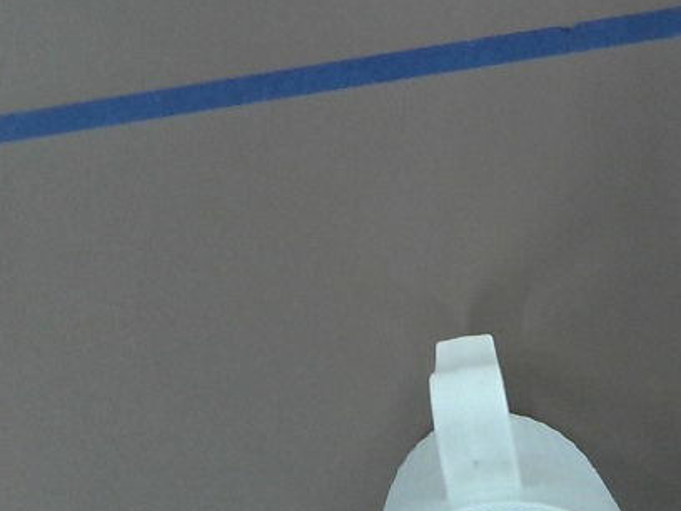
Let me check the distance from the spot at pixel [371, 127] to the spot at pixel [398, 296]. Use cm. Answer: Approximately 6 cm
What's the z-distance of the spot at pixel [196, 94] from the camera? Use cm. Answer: Approximately 28 cm
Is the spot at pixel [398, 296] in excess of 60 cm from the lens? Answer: No
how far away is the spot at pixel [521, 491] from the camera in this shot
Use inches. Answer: Approximately 7 in
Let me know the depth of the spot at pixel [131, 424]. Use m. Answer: Approximately 0.29 m
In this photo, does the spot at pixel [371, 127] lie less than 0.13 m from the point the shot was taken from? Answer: No
